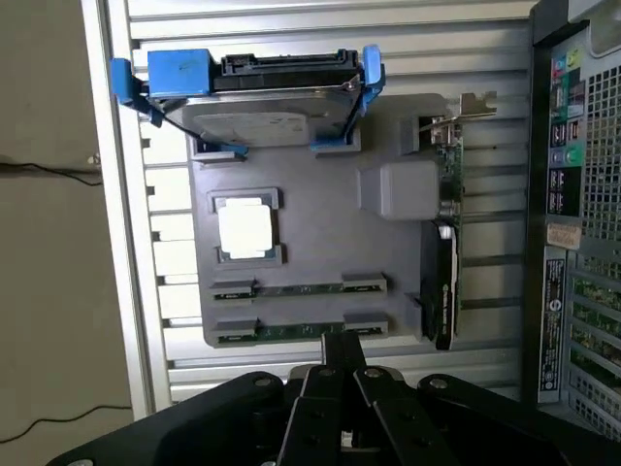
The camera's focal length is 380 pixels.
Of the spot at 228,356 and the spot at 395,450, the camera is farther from the spot at 228,356.
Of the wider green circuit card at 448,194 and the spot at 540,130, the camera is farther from the spot at 540,130.
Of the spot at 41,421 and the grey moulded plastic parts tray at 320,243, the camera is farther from the spot at 41,421.
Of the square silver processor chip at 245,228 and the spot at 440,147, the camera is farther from the square silver processor chip at 245,228.
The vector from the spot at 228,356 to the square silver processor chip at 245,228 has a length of 4.9 in.
